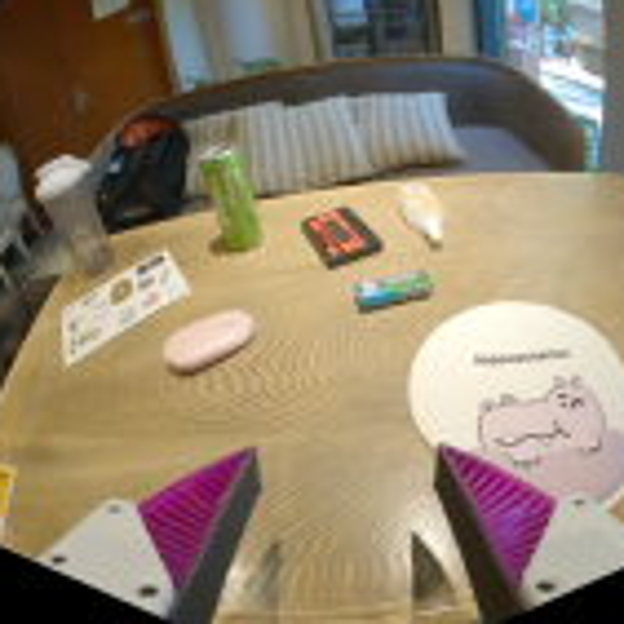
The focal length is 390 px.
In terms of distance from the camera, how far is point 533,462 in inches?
9.78

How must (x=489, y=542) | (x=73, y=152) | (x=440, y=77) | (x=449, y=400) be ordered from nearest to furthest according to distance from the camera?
(x=489, y=542)
(x=449, y=400)
(x=440, y=77)
(x=73, y=152)

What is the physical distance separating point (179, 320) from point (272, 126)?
1000 millimetres

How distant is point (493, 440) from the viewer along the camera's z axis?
0.28 meters

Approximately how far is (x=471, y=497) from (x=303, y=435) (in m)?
0.23

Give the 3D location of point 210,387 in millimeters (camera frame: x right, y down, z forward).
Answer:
(-105, 77, 384)

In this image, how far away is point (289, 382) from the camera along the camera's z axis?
37.1 centimetres

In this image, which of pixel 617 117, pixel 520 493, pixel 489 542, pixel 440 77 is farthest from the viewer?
pixel 440 77

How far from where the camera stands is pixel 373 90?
1311 mm

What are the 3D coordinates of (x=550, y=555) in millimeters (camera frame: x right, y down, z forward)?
(56, 60, 66)

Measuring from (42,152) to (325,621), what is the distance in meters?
3.70

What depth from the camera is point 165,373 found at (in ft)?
1.34

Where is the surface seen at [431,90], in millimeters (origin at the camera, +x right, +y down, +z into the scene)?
(452, -860, 1275)

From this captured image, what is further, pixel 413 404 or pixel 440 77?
pixel 440 77

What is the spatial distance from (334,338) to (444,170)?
89.8cm

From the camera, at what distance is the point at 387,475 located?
0.929 feet

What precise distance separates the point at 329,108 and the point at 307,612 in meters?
1.41

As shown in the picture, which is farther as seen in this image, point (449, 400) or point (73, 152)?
point (73, 152)

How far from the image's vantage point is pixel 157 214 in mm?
1201

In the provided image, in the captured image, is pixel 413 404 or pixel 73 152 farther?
pixel 73 152

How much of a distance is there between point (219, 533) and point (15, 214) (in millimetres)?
3513

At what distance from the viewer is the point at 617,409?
26.4 centimetres

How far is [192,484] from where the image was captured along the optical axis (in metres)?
0.12
